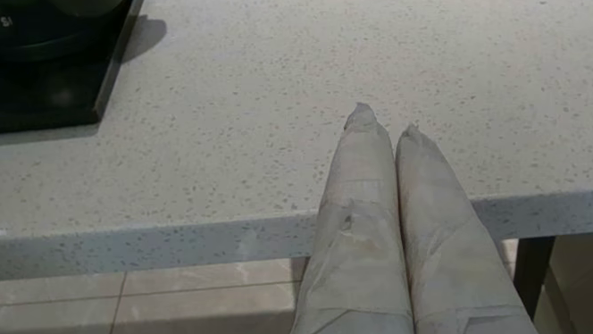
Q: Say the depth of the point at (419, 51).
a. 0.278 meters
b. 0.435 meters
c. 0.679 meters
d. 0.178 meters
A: b
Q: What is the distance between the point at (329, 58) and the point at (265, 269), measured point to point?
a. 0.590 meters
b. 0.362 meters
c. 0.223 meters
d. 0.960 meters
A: d
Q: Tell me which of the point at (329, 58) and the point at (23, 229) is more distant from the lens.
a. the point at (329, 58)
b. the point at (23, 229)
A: a
